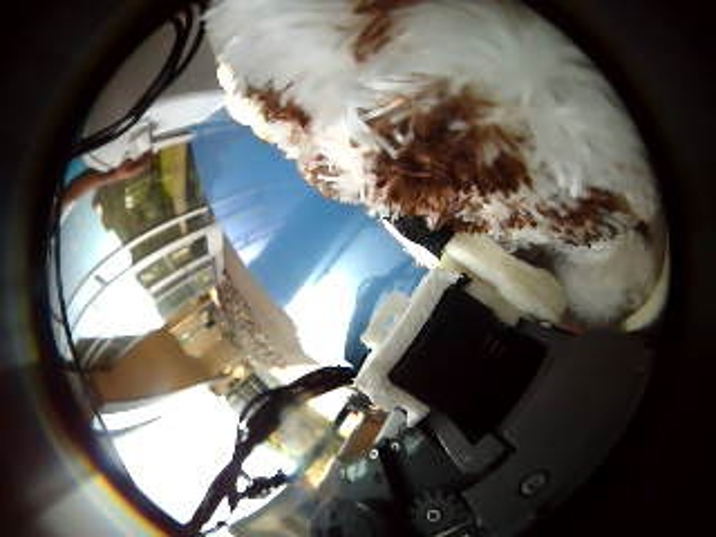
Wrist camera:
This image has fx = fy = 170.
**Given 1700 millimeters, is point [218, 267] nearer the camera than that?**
no

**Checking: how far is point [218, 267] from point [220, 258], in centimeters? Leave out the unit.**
41.1

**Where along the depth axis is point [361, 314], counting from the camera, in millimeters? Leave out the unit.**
136

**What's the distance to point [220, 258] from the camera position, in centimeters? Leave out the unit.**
291.2

